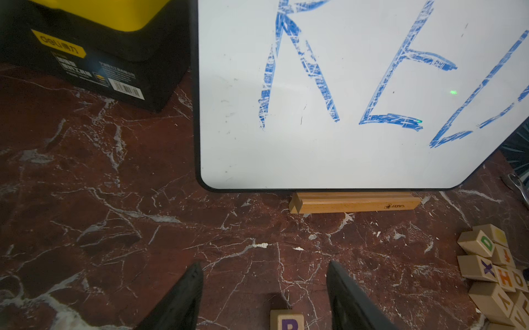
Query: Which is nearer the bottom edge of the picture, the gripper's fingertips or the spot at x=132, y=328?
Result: The spot at x=132, y=328.
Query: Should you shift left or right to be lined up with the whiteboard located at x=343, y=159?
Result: Right.
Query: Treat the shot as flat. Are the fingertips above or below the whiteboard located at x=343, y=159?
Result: Below.
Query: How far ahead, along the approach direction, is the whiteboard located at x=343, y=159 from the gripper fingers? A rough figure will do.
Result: About 14 centimeters.
